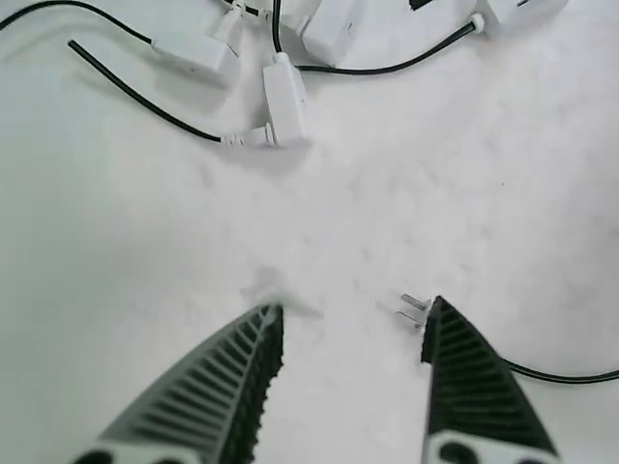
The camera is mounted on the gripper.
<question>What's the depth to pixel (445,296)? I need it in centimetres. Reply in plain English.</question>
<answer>The estimated depth of pixel (445,296) from the camera is 26.6 centimetres.</answer>
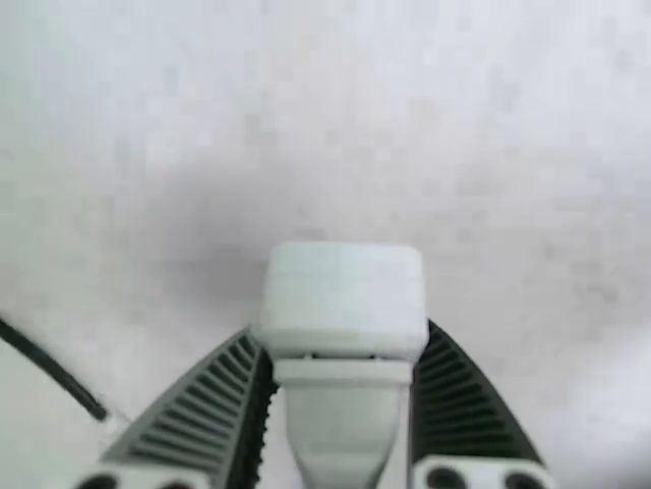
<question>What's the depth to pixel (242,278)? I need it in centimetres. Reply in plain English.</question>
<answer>The estimated depth of pixel (242,278) from the camera is 13.4 centimetres.</answer>
